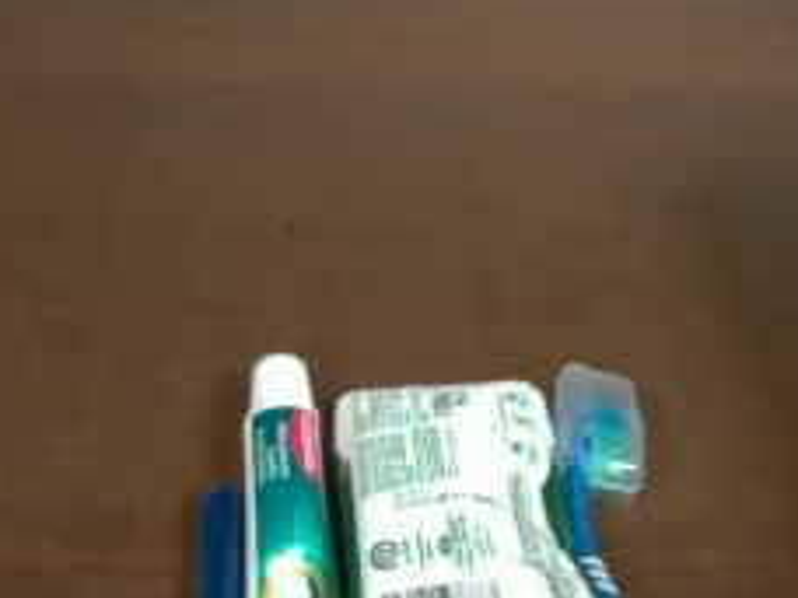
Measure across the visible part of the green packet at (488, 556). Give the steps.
Real size ≈ 5.1 cm
Edges: (347, 567), (570, 551)
Size in pixels = √((570 − 347)² + (567 − 551)²) = 224 px
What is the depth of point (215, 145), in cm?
45.6
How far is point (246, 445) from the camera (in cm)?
29.9
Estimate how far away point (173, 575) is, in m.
0.287
